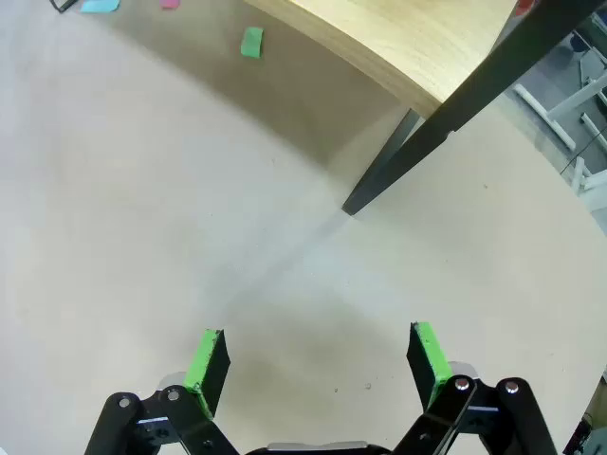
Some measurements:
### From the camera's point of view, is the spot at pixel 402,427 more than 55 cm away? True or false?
false

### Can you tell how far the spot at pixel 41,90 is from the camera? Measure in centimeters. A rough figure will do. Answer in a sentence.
The camera sees the spot at pixel 41,90 at a depth of 29 cm.

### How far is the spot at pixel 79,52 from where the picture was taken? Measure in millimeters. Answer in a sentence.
Relative to the camera, the spot at pixel 79,52 sits at a depth of 298 mm.

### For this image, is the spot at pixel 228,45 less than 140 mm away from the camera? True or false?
false

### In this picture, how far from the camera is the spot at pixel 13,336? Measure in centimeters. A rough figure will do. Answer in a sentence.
Measured from the camera, the spot at pixel 13,336 is 25 cm away.

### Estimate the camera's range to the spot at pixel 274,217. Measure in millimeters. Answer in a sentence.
The spot at pixel 274,217 is at a depth of 260 mm.

